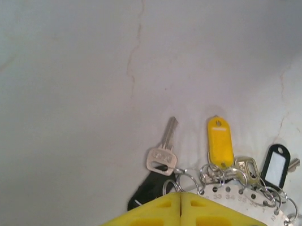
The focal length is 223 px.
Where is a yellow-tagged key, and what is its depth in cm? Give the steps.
Pixel: (220, 142)
Edge pixels: (219, 116), (221, 167)
Size in pixels = sqrt((221 - 219)^2 + (167 - 116)^2) = 51 px
True size ≈ 4.8 cm
Depth = focal length * true size / size in pixels = 223 * 4.8 / 51 = 21.0 cm
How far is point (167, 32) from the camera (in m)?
0.240
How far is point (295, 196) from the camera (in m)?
0.200
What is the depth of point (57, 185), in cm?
16.7
